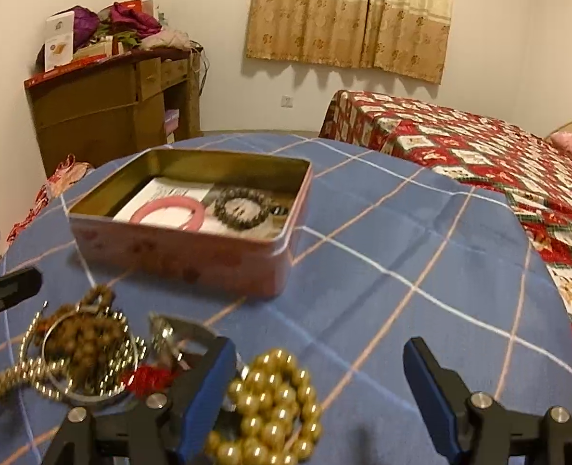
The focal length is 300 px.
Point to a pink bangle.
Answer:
(168,215)

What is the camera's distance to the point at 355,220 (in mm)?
295

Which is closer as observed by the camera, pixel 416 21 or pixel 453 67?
pixel 416 21

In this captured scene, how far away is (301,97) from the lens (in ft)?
7.073

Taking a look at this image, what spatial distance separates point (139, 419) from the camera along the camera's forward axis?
60mm

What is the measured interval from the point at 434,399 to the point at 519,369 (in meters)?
0.140

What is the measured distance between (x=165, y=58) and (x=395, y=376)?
5.283 feet

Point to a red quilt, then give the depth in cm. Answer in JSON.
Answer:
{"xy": [566, 207], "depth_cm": 34.6}

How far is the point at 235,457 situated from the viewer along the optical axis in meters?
0.096

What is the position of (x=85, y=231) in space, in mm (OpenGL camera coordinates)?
(-171, 6, -210)

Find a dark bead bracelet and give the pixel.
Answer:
(241,213)

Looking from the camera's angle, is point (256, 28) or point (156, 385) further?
point (256, 28)

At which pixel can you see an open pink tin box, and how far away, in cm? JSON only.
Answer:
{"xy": [191, 258], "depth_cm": 19.8}

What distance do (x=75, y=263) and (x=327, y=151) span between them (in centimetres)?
36.9

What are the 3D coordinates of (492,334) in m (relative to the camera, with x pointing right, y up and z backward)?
(0.151, -0.072, -0.168)

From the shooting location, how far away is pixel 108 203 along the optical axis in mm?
269

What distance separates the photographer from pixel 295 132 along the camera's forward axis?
231.8 cm

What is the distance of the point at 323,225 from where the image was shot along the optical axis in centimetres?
28.6

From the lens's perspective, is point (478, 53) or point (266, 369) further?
point (478, 53)

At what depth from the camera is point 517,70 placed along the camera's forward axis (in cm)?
179.4

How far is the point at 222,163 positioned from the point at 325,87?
2109mm
